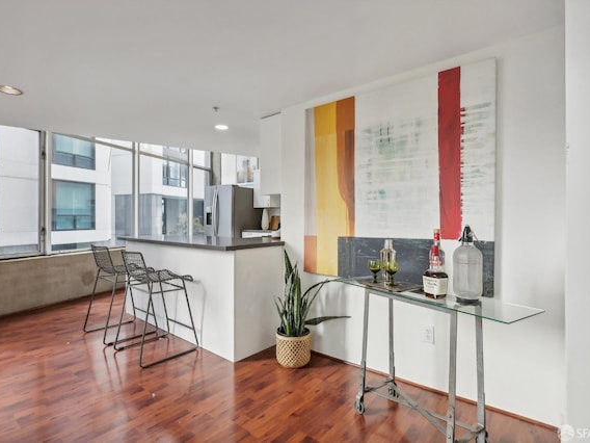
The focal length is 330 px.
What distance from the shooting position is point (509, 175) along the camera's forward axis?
197 centimetres

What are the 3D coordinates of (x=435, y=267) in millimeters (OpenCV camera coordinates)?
(771, 253, 1823)

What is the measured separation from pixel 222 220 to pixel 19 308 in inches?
111

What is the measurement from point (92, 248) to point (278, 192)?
6.41 ft

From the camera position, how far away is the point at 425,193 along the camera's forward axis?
2.25 metres

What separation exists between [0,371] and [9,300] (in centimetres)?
192

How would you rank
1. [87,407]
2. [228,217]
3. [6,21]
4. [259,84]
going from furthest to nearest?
[228,217]
[259,84]
[87,407]
[6,21]

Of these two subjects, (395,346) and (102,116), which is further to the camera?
(102,116)

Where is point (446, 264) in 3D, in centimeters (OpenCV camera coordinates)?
(100, 28, 219)

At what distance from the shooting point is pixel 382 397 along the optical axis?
6.99ft

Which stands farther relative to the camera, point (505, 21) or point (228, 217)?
point (228, 217)

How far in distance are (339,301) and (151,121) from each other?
105 inches

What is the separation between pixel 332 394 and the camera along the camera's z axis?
224 cm

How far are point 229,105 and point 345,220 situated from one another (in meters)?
1.52

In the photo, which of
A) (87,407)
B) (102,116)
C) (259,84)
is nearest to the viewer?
(87,407)

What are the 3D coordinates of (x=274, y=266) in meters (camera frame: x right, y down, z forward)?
(-0.19, 0.41, 3.05)

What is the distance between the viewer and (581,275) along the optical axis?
3.28 ft

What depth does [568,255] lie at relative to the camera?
1013 mm

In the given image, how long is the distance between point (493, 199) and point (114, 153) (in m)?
5.38

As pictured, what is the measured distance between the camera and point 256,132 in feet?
13.4

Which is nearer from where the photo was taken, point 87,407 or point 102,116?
point 87,407

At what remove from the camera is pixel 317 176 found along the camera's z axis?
286 centimetres

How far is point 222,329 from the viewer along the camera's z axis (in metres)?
2.84
